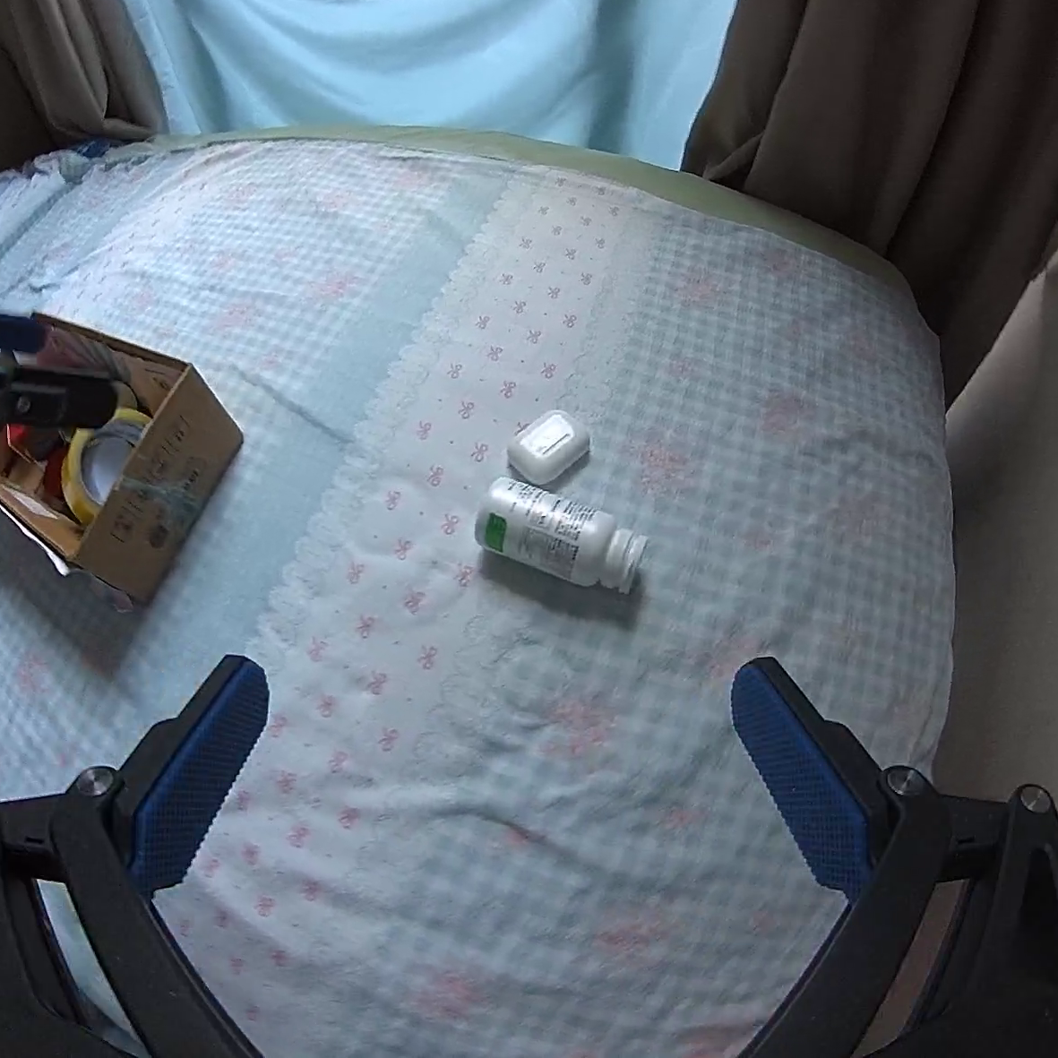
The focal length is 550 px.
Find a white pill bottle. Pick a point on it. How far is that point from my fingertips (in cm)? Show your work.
Where the fingertips would meet: pixel (501, 658), depth ≈ 12.9 cm
White pill bottle: pixel (542, 529), depth ≈ 33.5 cm
Ahead = object depth − fingertip depth = 33.5 − 12.9 = 20.6 cm
Right of the fingertips ≈ 2.7 cm
Down from the fingertips ≈ -2.3 cm
Straight-line distance = √(ahead² + right² + down²) = √(20.6² + 2.7² + (-2.3)²) = 20.9 cm
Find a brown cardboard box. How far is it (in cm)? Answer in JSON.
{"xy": [189, 445], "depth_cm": 36.7}
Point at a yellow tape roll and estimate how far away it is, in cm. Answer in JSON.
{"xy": [94, 461], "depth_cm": 33.4}
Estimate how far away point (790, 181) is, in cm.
52.9
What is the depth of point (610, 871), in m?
0.274
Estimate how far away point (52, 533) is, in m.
0.305
